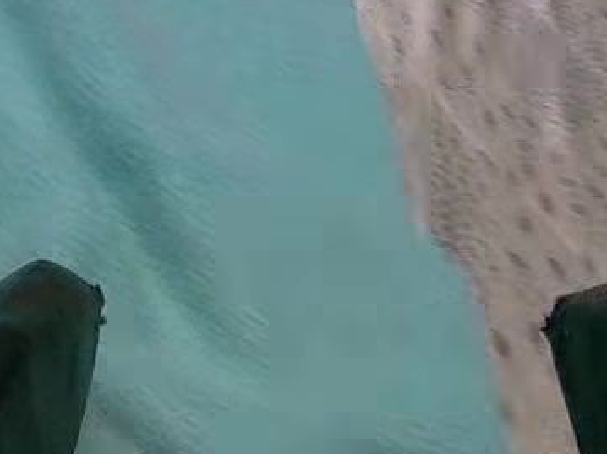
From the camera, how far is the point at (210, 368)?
Approx. 14.0 centimeters

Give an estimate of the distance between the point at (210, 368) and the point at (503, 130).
Approx. 16.3 centimeters

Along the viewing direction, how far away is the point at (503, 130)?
Approx. 25.7 centimeters

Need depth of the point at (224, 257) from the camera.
Approx. 15.9 centimeters

